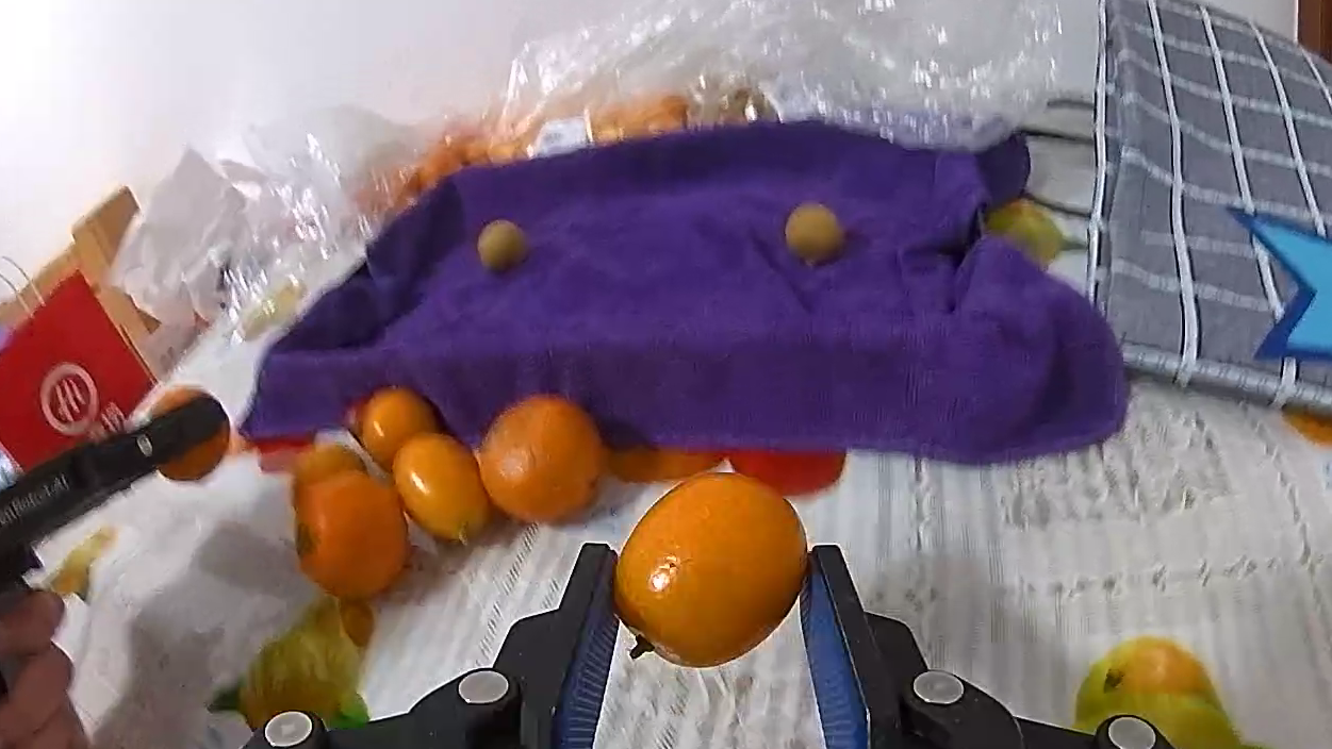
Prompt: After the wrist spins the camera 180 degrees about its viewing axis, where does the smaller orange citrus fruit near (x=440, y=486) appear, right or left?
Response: Right.

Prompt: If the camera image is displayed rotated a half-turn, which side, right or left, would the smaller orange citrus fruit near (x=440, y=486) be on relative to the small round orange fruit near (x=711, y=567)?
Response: Right.

